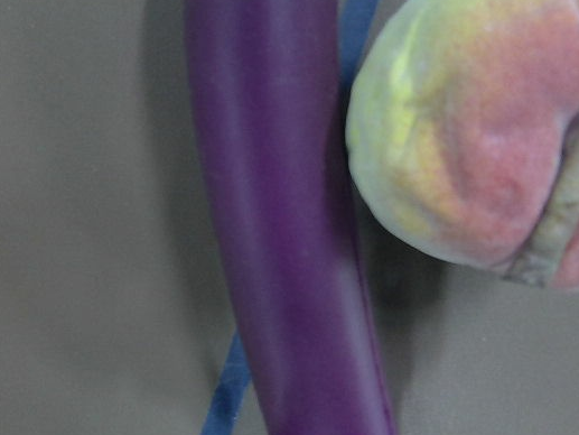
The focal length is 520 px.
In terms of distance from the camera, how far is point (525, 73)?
9.7 cm

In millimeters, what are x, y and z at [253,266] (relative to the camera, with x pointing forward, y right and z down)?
(132, -9, 12)

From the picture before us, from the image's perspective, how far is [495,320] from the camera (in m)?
0.170

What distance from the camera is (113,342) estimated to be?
0.547 ft

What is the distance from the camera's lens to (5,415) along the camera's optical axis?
16.8cm

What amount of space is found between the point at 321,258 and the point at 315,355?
25mm

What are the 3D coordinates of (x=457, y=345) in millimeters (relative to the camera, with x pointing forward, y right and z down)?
(170, 55, 42)

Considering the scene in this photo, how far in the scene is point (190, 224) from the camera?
0.538 feet

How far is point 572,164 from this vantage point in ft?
0.328

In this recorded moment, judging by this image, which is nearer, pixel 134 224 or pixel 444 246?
pixel 444 246

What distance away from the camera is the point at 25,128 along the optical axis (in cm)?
16.0

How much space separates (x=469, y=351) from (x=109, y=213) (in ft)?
0.409

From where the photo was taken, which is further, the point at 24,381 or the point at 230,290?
the point at 24,381

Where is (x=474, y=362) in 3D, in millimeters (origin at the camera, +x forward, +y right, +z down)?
(171, 61, 48)

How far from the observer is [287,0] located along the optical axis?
0.405 feet

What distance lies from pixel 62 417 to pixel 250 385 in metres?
0.062

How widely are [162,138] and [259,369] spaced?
0.247 ft

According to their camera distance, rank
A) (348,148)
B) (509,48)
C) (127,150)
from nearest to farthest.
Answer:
(509,48) → (348,148) → (127,150)

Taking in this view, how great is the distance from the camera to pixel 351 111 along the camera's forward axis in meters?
0.122

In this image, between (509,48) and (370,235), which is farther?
(370,235)

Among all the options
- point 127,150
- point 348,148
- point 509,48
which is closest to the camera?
point 509,48

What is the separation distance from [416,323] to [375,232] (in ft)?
0.108
